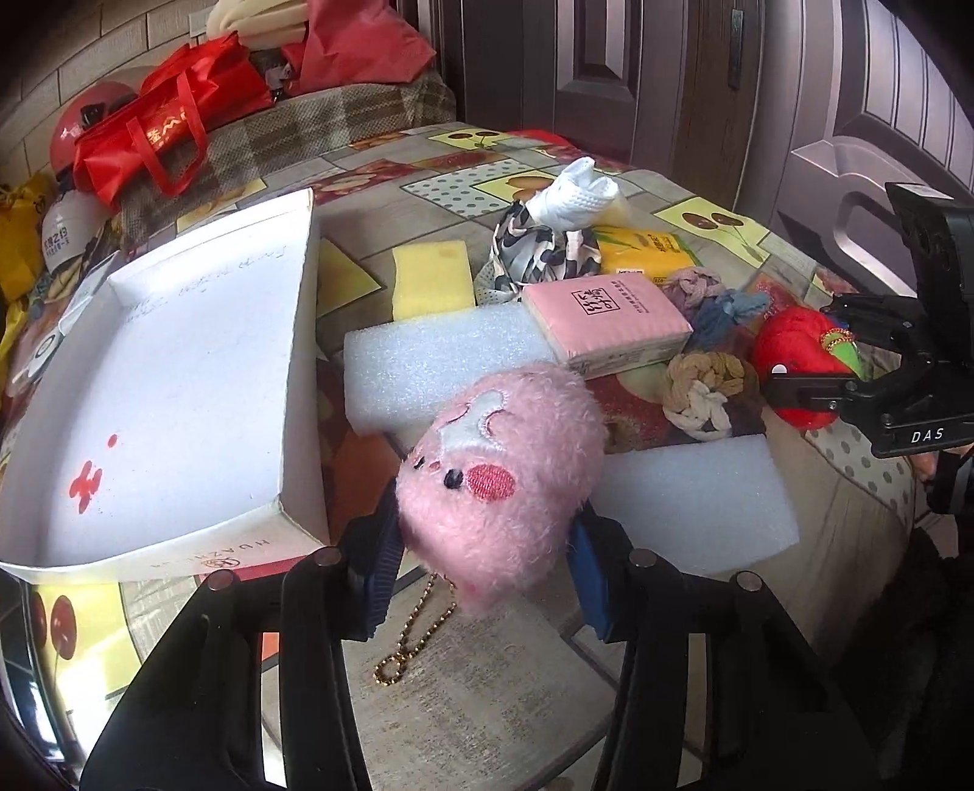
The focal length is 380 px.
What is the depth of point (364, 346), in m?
0.16
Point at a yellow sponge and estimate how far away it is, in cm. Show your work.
Location: (434, 281)
Opposite edges: (395, 283), (470, 273)
Apparent span = sqrt((470 - 395)^2 + (283 - 273)^2) = 76 px
True span ≈ 3.8 cm
Depth = focal length * true span / apparent span = 380 * 3.8 / 76 = 19.0 cm
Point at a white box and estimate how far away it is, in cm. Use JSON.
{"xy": [177, 393], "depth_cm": 16.5}
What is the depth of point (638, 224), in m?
0.29
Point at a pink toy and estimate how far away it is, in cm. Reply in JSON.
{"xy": [492, 487], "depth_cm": 8.4}
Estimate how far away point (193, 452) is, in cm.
14.0
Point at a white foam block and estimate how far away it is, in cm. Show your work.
Location: (403, 369)
Opposite edges: (344, 386), (549, 346)
Apparent span = sqrt((549 - 344)^2 + (386 - 346)^2) = 209 px
True span ≈ 8.7 cm
Depth = focal length * true span / apparent span = 380 * 8.7 / 209 = 15.8 cm
